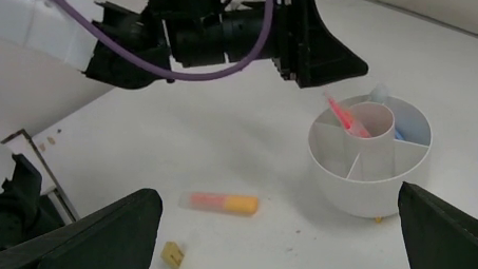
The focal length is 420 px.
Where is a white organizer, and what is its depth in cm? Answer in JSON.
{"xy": [360, 185], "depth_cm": 46.6}
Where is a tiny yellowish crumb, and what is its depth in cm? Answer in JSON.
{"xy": [172, 256], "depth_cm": 51.6}
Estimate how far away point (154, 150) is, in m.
0.688
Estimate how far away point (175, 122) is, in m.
0.728
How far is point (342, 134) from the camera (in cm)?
50.4
